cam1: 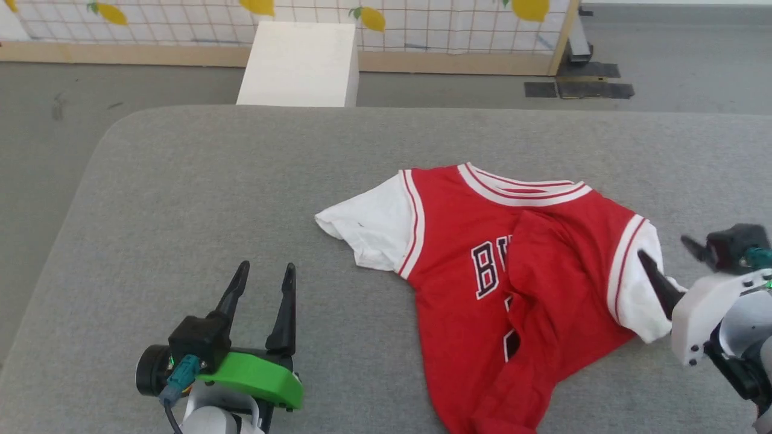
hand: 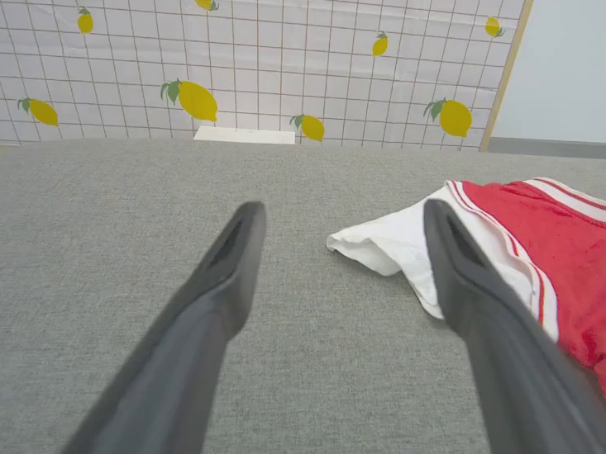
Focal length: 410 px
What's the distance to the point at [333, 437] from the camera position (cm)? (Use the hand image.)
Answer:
The distance between the camera and the point at [333, 437] comes out to 18.3 cm.
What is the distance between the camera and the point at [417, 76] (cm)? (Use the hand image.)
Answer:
The point at [417, 76] sits 83.4 cm from the camera.
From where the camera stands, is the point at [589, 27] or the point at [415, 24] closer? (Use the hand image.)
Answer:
Of the point at [415, 24] and the point at [589, 27], the one nearer the lens is the point at [415, 24].
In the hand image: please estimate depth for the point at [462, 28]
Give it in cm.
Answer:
Seen from the camera, the point at [462, 28] lies at a depth of 77.1 cm.
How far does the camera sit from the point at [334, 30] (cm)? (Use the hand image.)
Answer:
The z-distance from the camera to the point at [334, 30] is 77.7 cm.
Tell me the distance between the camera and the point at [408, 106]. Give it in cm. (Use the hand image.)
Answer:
Along the camera's viewing axis, the point at [408, 106] is 87.9 cm out.
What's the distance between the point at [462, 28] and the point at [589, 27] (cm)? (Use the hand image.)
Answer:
From the point at [462, 28] to the point at [589, 27] it is 44.7 cm.
